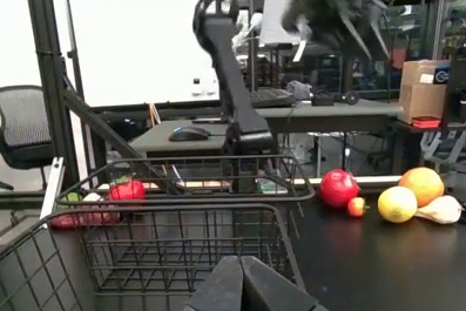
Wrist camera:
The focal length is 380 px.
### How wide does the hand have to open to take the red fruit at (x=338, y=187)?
7 cm

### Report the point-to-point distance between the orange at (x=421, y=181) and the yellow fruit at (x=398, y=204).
8 cm

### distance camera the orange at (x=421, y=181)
65 cm

